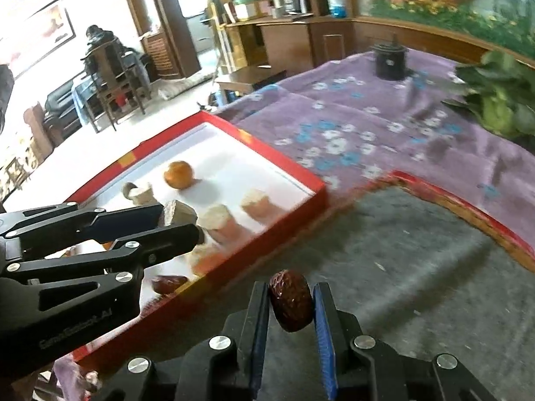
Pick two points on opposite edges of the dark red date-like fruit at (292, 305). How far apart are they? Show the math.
Physical size ≈ 2.7 cm
Edges: (281, 271), (301, 329)
Apparent size = √((301 − 281)² + (329 − 271)²) = 61 px
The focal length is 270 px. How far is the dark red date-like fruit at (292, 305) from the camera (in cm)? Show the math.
Depth = focal length × physical size ÷ apparent size = 270 × 2.7 ÷ 61 = 12.0 cm
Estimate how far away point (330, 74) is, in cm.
44.9
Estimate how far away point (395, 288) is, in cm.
17.6
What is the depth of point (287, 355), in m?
0.159
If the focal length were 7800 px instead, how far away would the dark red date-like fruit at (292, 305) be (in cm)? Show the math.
Depth = focal length × physical size ÷ apparent size = 7800 × 2.7 ÷ 61 = 345.2 cm
